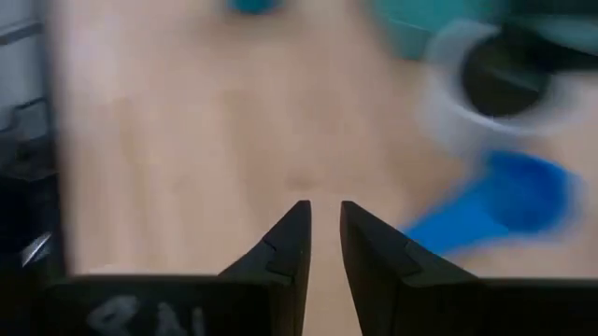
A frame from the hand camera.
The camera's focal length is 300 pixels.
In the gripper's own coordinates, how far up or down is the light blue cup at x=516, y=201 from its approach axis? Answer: 4.8 cm down
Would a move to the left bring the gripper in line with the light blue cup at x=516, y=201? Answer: No
